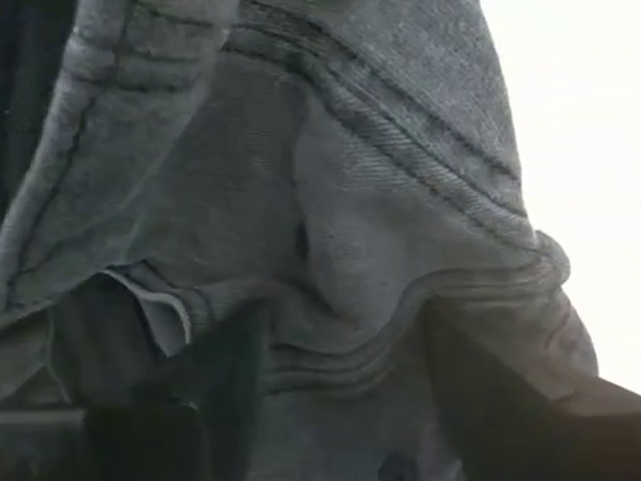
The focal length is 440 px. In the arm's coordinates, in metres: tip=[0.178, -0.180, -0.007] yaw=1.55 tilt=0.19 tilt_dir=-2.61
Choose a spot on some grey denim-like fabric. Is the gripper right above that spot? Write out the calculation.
Grey denim-like fabric: at (327, 227)
Going straight down, the gripper lands at: (351, 317)
Error right in the picture: about -0.006 m
Error up in the picture: about 0.024 m
Picture right, in the arm's axes = (cos(yaw), sin(yaw)) = (cos(1.55), sin(1.55)) = (0.021, 1.000)
Picture up, in the arm's axes = (-sin(yaw), cos(yaw)) = (-1.000, 0.021)
Move = error right * picture right + error up * picture up = -0.006 * (0.021, 1.000) + 0.024 * (-1.000, 0.021) = (-0.024, -0.005) m
New position = tip + move = (0.178, -0.180) + (-0.024, -0.005) = (0.154, -0.185) m
Length of the move = sqrt((-0.024)^2 + (-0.005)^2) = 0.025 m
Lined up (within 0.02 m)? 0.025 >= 0.02, so no
